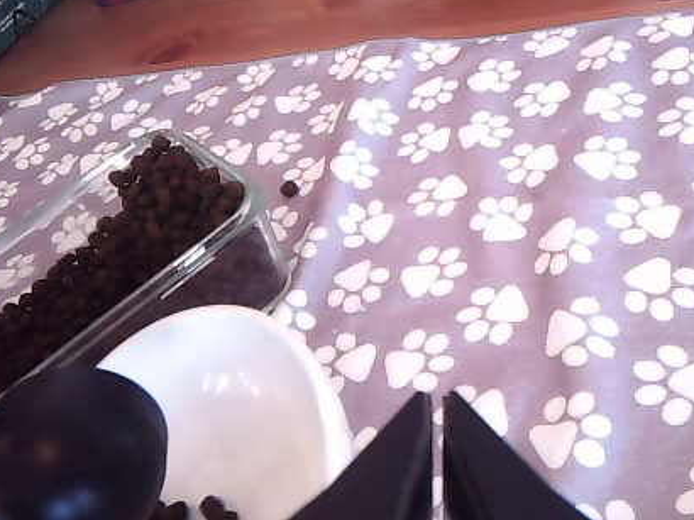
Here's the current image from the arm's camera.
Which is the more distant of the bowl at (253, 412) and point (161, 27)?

point (161, 27)

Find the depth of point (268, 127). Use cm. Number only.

50.9

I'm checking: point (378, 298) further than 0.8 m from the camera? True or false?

false

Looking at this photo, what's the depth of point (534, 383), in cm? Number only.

29.8

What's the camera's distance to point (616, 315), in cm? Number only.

30.5

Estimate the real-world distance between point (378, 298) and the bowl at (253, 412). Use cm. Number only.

11.7

